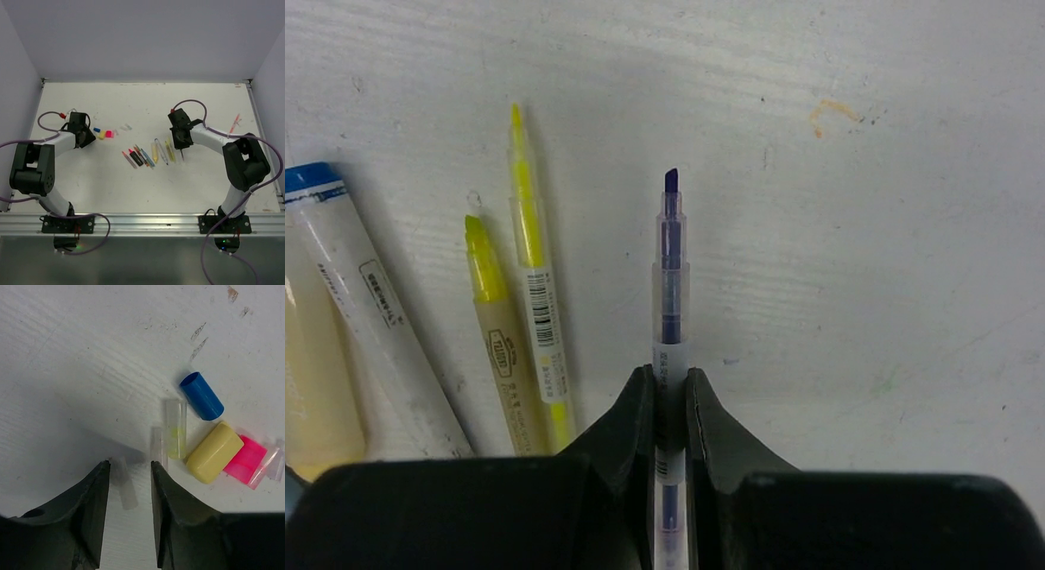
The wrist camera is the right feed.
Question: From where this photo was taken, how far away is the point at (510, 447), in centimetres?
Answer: 17.2 centimetres

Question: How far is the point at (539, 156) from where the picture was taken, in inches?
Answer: 5.3 inches

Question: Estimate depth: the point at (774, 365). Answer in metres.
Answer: 0.169 metres

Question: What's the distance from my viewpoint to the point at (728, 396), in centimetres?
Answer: 17.2 centimetres

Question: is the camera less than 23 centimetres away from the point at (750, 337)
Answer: yes

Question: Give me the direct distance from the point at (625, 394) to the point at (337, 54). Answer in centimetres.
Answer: 11.8 centimetres

